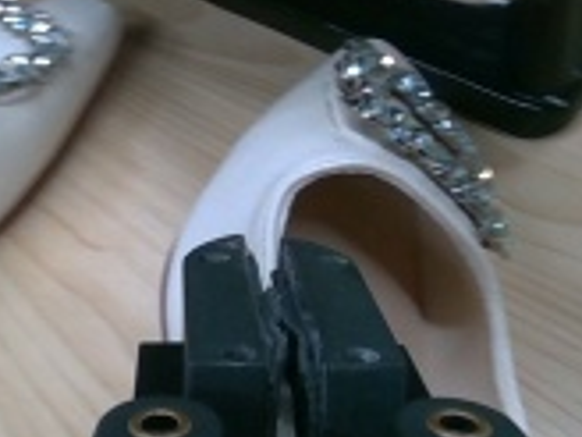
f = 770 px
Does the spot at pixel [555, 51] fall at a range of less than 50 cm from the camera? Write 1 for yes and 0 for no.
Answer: 1
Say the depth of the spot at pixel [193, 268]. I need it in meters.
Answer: 0.098 m
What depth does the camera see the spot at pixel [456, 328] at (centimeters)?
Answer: 17.0 cm
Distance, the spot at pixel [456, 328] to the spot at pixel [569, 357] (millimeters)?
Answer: 42 mm
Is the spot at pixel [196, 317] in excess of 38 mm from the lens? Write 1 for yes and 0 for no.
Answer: 1
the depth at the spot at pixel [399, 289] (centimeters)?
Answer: 17.5 cm
